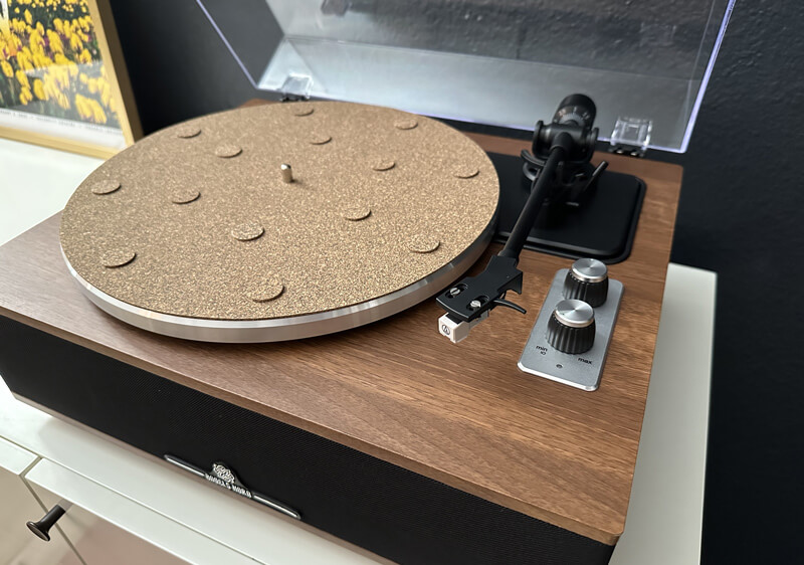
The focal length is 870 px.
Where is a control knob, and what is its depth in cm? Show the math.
Location: (572, 327)
Endpoints: (568, 352), (575, 300)
Apparent size = √((575 − 568)² + (352 − 300)²) = 52 px
Physical size ≈ 3.0 cm
Distance from the camera = focal length × physical size ÷ apparent size = 870 × 3.0 ÷ 52 = 50.2 cm
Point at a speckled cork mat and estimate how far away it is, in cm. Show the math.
Location: (272, 225)
Endpoints: (61, 237), (495, 183)
Apparent size = √((495 − 61)² + (237 − 183)²) = 437 px
Physical size ≈ 28.8 cm
Distance from the camera = focal length × physical size ÷ apparent size = 870 × 28.8 ÷ 437 = 57.3 cm
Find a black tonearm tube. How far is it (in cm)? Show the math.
Location: (547, 183)
Endpoints: (452, 340), (591, 101)
Apparent size = √((591 − 452)² + (340 − 101)²) = 276 px
Physical size ≈ 17.1 cm
Distance from the camera = focal length × physical size ÷ apparent size = 870 × 17.1 ÷ 276 = 53.9 cm
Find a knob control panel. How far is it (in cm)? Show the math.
Location: (574, 327)
Endpoints: (555, 380), (598, 260)
Apparent size = √((598 − 555)² + (380 − 260)²) = 127 px
Physical size ≈ 7.2 cm
Distance from the camera = focal length × physical size ÷ apparent size = 870 × 7.2 ÷ 127 = 49.3 cm
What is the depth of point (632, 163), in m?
0.680
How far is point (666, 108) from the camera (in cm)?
66.4
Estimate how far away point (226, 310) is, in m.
0.496
